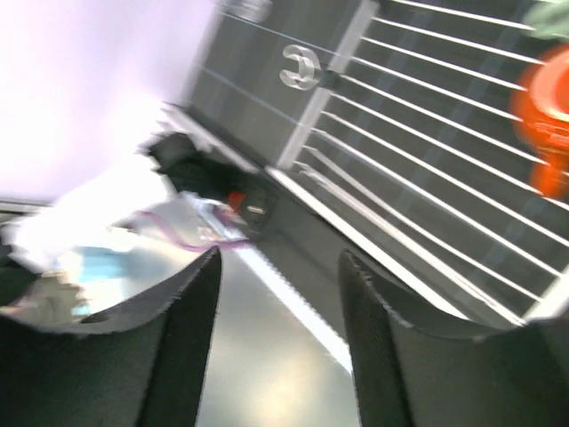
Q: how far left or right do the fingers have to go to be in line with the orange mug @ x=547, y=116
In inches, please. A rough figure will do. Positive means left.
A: -7
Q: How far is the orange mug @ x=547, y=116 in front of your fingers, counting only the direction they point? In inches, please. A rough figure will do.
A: 5
